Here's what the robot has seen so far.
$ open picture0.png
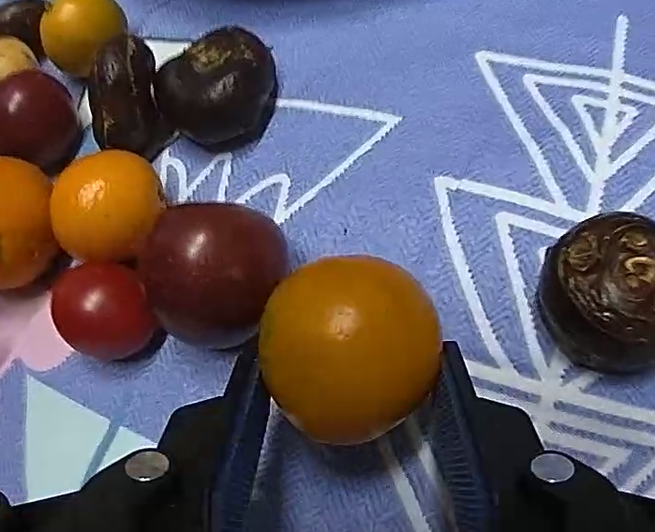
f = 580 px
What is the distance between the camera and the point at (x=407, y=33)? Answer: About 7.5 inches.
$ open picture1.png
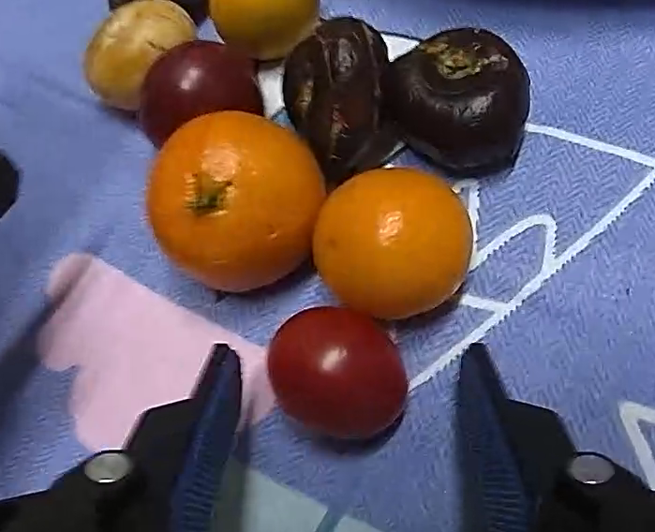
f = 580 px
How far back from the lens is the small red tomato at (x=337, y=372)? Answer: About 4.6 inches.
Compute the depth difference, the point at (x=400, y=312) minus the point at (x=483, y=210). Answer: About -0.9 inches.
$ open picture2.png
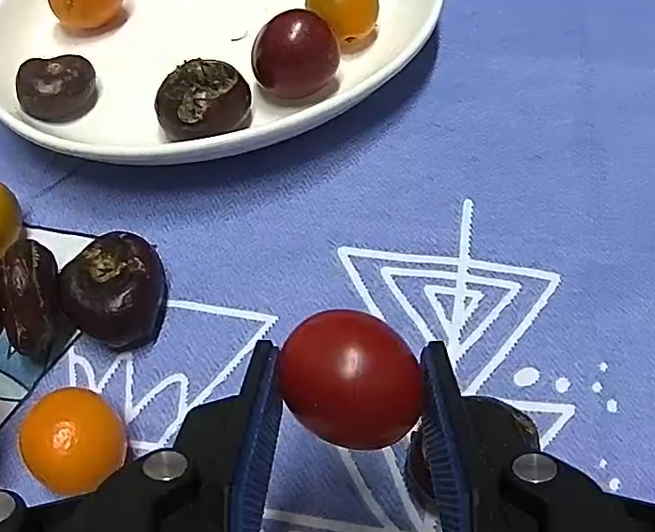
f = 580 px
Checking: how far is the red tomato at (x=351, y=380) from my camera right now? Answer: About 4.3 inches.
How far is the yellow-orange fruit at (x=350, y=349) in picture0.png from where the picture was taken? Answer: About 4.0 inches.
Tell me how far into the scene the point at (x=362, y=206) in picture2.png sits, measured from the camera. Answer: About 9.2 inches.
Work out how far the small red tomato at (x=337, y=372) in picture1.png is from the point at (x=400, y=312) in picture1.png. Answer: About 0.8 inches.
